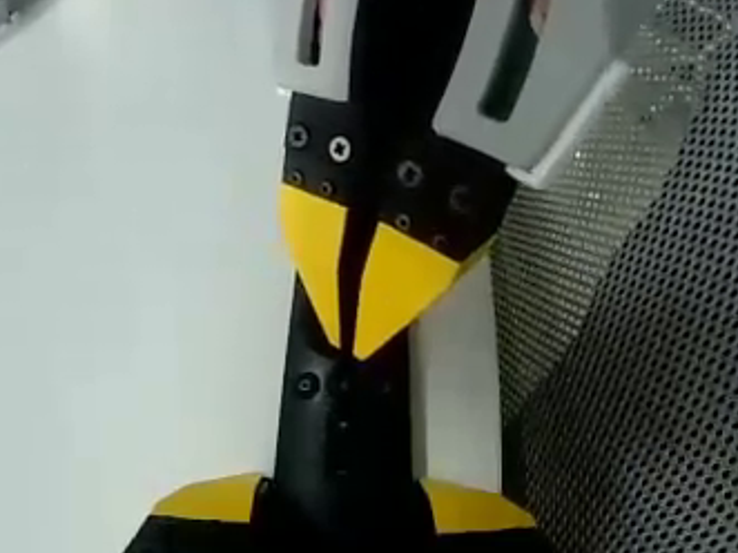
In this photo, does the white table at pixel (7, 255) lie less than 80 millimetres from the point the shot was taken from?
no
The spot at pixel (462, 429) vs the spot at pixel (139, 23), which is nearer the lens?
the spot at pixel (462, 429)
Give me the depth of the black remote control at pixel (340, 431).
132 millimetres
